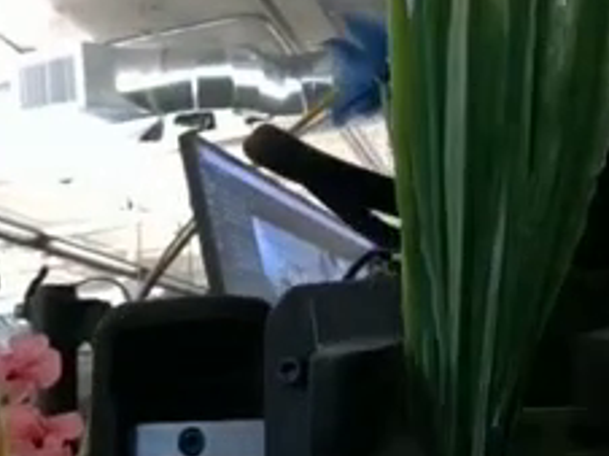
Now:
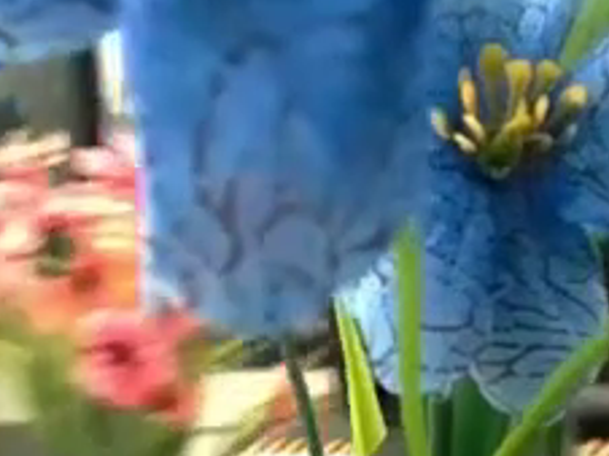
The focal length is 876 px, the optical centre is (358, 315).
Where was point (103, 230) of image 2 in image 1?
out of view
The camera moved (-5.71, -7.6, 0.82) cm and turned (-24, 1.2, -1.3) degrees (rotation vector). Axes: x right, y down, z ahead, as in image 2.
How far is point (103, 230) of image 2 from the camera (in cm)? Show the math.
Same point in image 1: out of view, so can't triangulate
Depth by eye ≈ 33.4 cm
